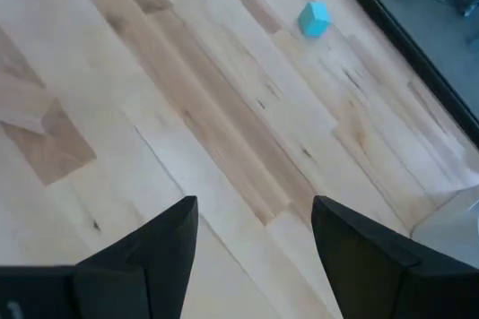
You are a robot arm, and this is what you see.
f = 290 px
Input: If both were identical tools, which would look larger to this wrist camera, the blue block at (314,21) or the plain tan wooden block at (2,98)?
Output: The plain tan wooden block
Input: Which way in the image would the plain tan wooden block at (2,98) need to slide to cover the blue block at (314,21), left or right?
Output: Right
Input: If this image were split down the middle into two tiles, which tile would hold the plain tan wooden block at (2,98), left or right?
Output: Left
